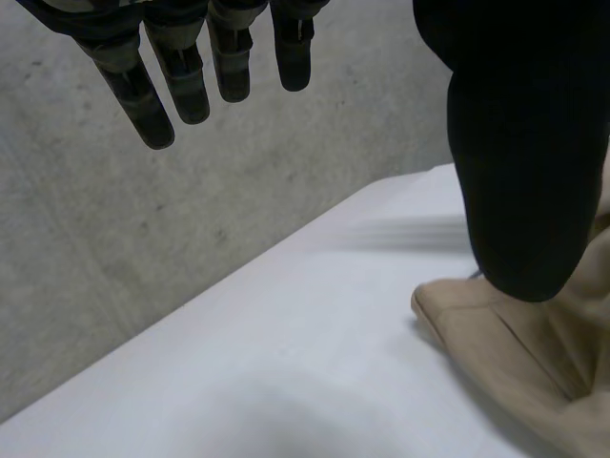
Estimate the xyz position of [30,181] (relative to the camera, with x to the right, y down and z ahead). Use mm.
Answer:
(-391, -72, 527)

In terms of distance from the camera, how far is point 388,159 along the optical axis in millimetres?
1002

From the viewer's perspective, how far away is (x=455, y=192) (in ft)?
2.02

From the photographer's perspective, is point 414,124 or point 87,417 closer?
point 87,417

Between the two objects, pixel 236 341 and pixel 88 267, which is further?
pixel 88 267

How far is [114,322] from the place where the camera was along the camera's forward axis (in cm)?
58.9

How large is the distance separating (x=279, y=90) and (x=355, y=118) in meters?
0.23

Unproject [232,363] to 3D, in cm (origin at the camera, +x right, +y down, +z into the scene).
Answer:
(-7.9, 13.9, 39.8)

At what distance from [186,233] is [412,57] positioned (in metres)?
0.84

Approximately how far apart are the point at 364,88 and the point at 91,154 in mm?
661

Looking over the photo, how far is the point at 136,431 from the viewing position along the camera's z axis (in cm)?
35.6

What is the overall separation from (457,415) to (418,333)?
0.307 ft

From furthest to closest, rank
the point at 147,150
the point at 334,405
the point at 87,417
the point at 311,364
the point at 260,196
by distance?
the point at 260,196 > the point at 147,150 > the point at 87,417 > the point at 311,364 > the point at 334,405

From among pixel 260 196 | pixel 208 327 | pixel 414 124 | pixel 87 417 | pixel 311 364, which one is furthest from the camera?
pixel 414 124

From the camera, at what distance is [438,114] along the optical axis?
1.16m

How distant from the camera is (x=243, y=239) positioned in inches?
28.85

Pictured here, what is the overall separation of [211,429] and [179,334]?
0.24 m

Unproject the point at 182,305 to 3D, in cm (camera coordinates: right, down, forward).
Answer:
(-21.6, 12.9, 65.5)

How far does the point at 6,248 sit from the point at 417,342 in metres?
0.55

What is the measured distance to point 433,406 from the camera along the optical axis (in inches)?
9.59

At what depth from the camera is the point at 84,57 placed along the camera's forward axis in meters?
0.57

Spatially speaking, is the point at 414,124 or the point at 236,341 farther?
the point at 414,124

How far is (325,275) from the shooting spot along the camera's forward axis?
1.693ft
